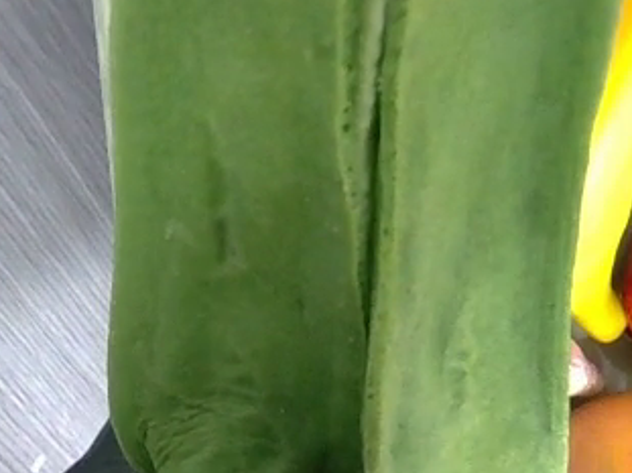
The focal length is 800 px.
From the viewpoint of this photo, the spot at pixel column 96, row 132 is 8.1 inches away.
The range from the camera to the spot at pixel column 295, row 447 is 3.6 inches.
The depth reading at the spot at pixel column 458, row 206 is 3.6 inches.
